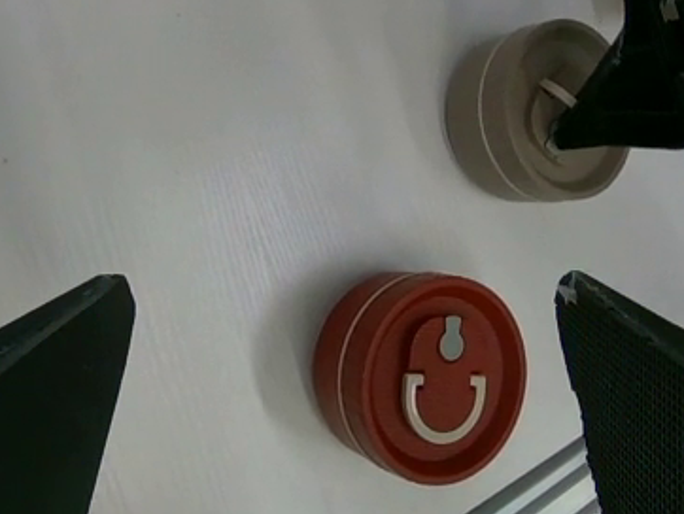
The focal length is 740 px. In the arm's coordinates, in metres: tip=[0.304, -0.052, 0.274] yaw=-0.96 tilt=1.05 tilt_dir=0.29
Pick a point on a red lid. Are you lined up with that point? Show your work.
Red lid: at (422, 352)
Going straight down, the gripper lands at: (97, 279)
Offset right in the image ~ 0.164 m
Offset up in the image ~ -0.040 m
Image right, in the arm's axes = (cos(yaw), sin(yaw)) = (cos(-0.96), sin(-0.96)) = (0.574, -0.819)
Image up, in the arm's axes = (-sin(yaw), cos(yaw)) = (0.819, 0.574)
Move = offset right * image right + offset up * image up = 0.164 * (0.574, -0.819) + (-0.040) * (0.819, 0.574) = (0.061, -0.157) m
Target = tip + move = (0.304, -0.052) + (0.061, -0.157) = (0.365, -0.209) m
Distance to move = sqrt(0.061**2 + (-0.157)**2) = 0.168 m
Lined up (within 0.02 m)? 0.168 >= 0.02, so no
